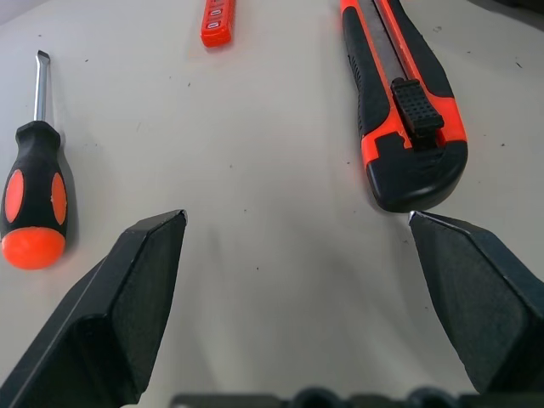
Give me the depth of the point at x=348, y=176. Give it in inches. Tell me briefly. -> Maybe 5 in.
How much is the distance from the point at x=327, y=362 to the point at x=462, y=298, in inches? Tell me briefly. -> Estimated: 2 in.
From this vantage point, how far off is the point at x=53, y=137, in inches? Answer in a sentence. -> I'd say 7 in.
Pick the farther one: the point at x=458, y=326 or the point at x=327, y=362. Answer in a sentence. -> The point at x=327, y=362 lies farther out.
